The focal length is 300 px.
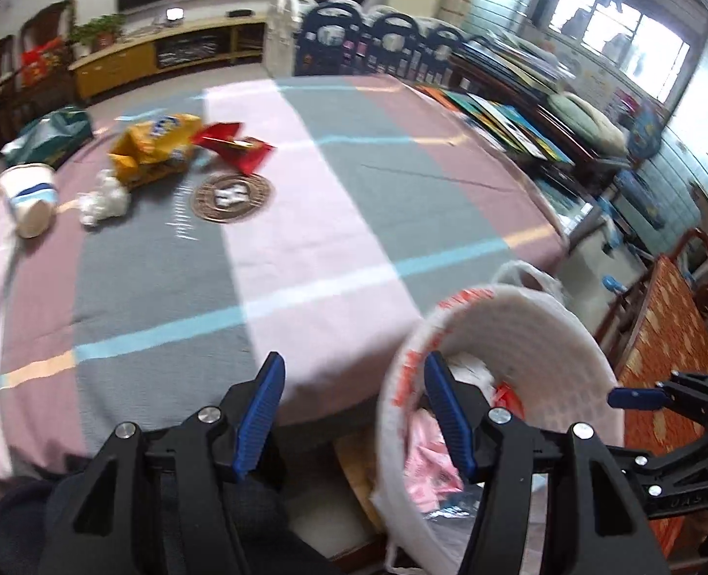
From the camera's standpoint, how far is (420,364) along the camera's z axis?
0.22 metres

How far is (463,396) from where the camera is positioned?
8.7cm

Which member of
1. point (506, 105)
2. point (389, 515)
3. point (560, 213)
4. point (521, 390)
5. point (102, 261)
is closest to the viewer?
point (389, 515)

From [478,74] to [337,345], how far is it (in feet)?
2.83

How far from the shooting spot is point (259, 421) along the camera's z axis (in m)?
0.08

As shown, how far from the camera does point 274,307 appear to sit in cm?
21.9

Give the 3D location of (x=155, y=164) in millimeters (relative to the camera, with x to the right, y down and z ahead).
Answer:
(-206, -126, 242)

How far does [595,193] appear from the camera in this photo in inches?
29.04

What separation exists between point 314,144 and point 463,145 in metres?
0.25

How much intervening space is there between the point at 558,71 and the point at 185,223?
0.89m

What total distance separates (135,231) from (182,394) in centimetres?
16.7

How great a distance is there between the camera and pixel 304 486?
520mm

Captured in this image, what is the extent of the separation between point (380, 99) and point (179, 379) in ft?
1.75

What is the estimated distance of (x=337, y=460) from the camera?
1.271ft

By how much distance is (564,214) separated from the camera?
1.345 feet

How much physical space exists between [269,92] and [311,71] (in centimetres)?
118.7

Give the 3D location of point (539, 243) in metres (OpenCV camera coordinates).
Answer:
(0.241, -0.056, 0.333)

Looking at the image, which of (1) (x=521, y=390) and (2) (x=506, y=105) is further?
(2) (x=506, y=105)

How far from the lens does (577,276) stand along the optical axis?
1.07 meters

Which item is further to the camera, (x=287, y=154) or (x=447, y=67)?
(x=447, y=67)

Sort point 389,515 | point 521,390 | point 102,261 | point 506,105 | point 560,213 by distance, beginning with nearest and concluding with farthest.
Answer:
point 389,515, point 102,261, point 521,390, point 560,213, point 506,105

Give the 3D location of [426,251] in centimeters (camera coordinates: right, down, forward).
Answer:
(6.9, -3.5, 28.1)

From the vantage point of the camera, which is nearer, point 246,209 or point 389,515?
point 389,515
